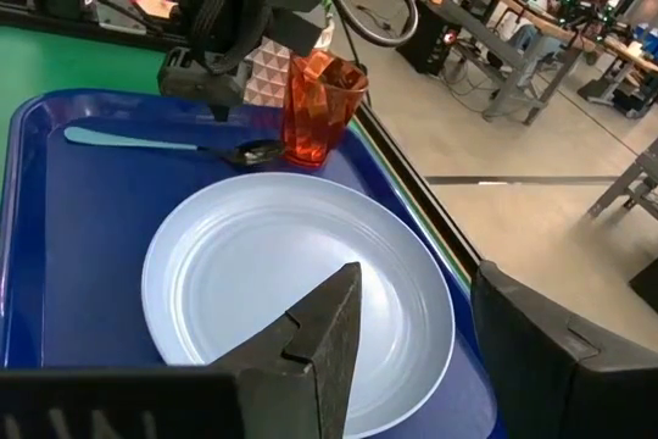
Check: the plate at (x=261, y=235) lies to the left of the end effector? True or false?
True.
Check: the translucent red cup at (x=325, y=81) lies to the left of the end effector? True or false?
True.
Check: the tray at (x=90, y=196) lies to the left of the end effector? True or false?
True.
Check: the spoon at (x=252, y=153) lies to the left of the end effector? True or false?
True.
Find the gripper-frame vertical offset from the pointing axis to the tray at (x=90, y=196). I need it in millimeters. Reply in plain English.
In the gripper frame, the vertical correction needed to align with the tray at (x=90, y=196) is 45 millimeters down.
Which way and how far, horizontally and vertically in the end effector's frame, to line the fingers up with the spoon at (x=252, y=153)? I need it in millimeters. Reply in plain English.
In the gripper frame, pointing the fingers straight at the spoon at (x=252, y=153) calls for a shift of 162 millimeters to the left and 32 millimeters down.
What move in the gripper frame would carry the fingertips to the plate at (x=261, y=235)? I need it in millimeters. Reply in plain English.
The hand-frame displacement from the fingertips to the plate at (x=261, y=235) is 129 millimeters to the left, 89 millimeters down and 239 millimeters forward.
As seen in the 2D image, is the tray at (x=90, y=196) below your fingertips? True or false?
False.
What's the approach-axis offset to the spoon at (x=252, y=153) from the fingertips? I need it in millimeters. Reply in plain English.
To be level with the spoon at (x=252, y=153), the gripper must still advance 337 millimeters.
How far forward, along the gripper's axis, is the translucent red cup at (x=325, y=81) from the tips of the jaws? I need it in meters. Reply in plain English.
For the fingertips to be even with the translucent red cup at (x=325, y=81), the arm must advance 0.387 meters.
